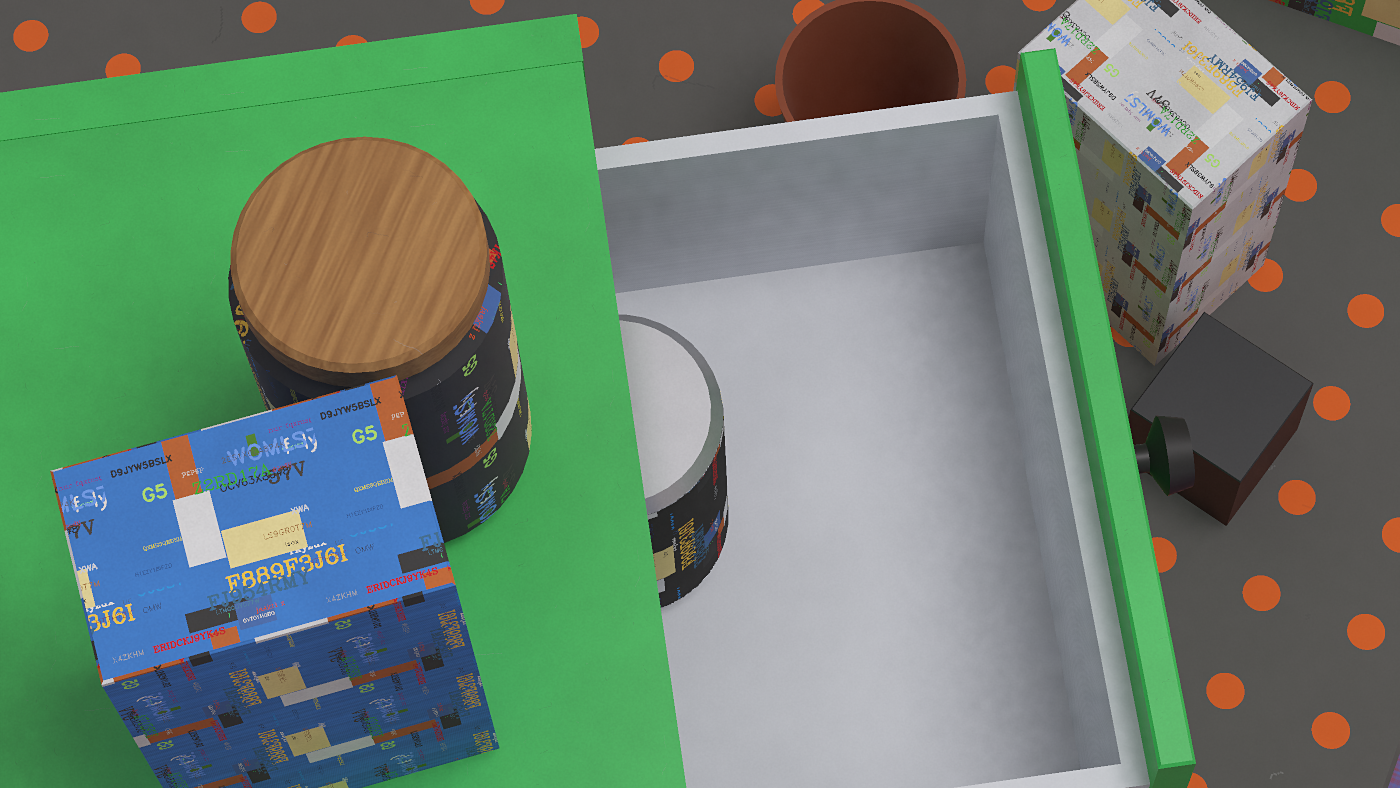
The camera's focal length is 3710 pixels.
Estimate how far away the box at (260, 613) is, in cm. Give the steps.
Physical size ≈ 9.8 cm
Edge pixels: (95, 659), (448, 562)
Apparent size = √((448 − 95)² + (659 − 562)²) = 366 px
Distance from the camera = focal length × physical size ÷ apparent size = 3710 × 9.8 ÷ 366 = 99.3 cm
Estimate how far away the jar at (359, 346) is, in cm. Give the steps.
Physical size ≈ 7.7 cm
Edge pixels: (251, 368), (512, 316)
Apparent size = √((512 − 251)² + (368 − 316)²) = 266 px
Distance from the camera = focal length × physical size ÷ apparent size = 3710 × 7.7 ÷ 266 = 107.4 cm
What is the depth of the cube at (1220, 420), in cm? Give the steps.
Physical size ≈ 6.0 cm
Edge pixels: (1157, 374), (1274, 460)
Apparent size = √((1274 − 1157)² + (460 − 374)²) = 145 px
Distance from the camera = focal length × physical size ÷ apparent size = 3710 × 6.0 ÷ 145 = 153.5 cm
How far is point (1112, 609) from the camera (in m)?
1.21
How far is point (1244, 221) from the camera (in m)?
1.48
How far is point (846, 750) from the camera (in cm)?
130.9
